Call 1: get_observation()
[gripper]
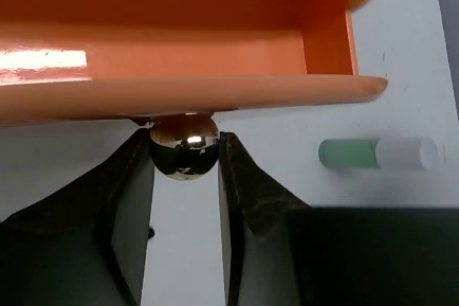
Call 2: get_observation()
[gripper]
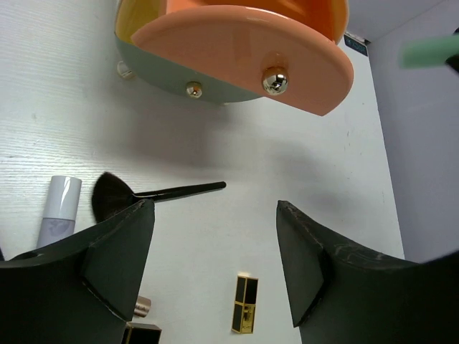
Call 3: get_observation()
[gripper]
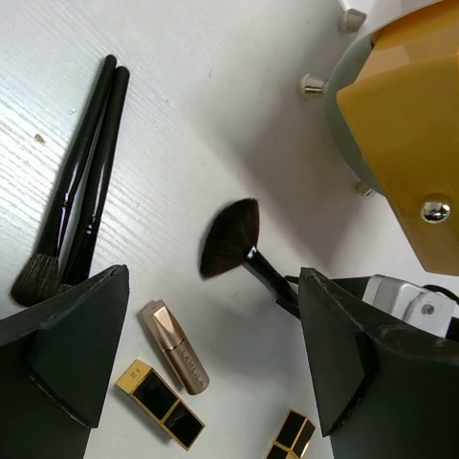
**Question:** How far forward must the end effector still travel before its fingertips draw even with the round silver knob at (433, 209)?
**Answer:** About 11.5 cm

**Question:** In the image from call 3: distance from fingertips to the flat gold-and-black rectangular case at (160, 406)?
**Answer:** About 16.0 cm

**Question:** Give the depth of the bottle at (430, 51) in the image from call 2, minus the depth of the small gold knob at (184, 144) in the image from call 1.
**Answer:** 15.7 cm

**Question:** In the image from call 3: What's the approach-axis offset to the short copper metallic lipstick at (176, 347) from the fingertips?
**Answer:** About 2.8 cm

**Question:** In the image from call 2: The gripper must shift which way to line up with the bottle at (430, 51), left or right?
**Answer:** Right

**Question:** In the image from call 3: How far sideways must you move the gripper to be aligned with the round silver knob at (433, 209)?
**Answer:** Right 16.5 cm

